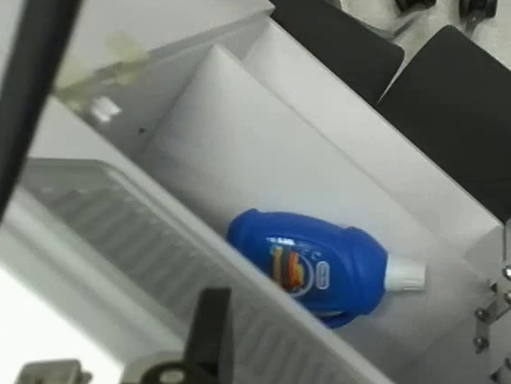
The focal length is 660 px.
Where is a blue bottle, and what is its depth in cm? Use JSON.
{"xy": [330, 264], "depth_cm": 41.4}
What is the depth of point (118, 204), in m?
0.22
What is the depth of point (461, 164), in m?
0.55
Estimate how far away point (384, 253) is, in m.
0.43
